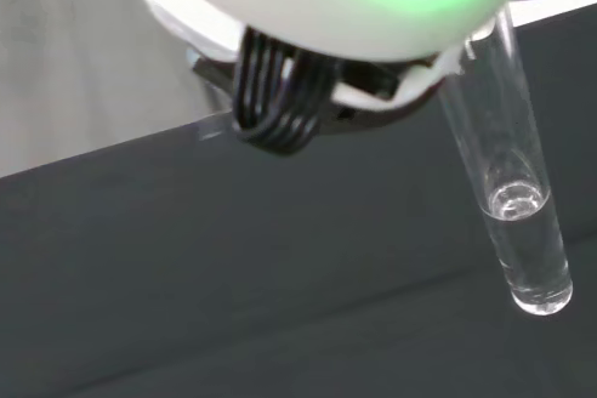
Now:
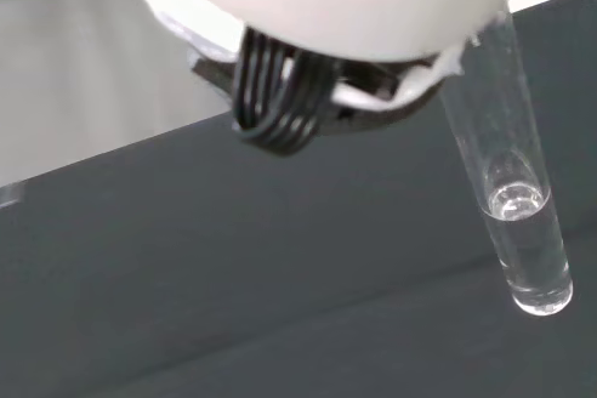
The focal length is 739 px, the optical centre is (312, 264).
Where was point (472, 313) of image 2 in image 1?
[407, 337]
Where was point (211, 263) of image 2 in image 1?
[155, 278]
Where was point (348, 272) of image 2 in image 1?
[290, 292]
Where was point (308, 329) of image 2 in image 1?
[246, 348]
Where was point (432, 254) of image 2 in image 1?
[373, 276]
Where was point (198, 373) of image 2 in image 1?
[132, 389]
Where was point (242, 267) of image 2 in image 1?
[185, 283]
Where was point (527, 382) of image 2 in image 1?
out of view
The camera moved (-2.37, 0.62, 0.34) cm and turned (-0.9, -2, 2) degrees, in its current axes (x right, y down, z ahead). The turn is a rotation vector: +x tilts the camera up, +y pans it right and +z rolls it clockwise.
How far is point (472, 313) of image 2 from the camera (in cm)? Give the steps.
Same point in image 1: (407, 337)
Lens distortion: small
Corrected for the turn = (407, 337) rotated by (0.9, 2, -2) degrees = (435, 322)
Shift in x = 435 - 472 = -37 px
Pixels from centre = 435 - 312 = 123 px
Depth = (focal length · move right - pixels from centre · move ahead) / shift = (739 · (-2.37) - 123 · 0.34) / (-37) = (-1751.43 - 41.82) / (-37) = -1793.25 / (-37) = 48.5 cm
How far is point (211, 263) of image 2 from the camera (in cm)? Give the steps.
Same point in image 1: (155, 278)
Lens distortion: small
Corrected for the turn = (155, 278) rotated by (0.9, 2, -2) degrees = (182, 271)
Shift in x = 182 - 211 = -29 px
Pixels from centre = 182 - 312 = -130 px
Depth = (focal length · move right - pixels from centre · move ahead) / shift = (739 · (-2.37) - (-130) · 0.34) / (-29) = (-1751.43 - (-44.2)) / (-29) = -1707.23 / (-29) = 58.9 cm
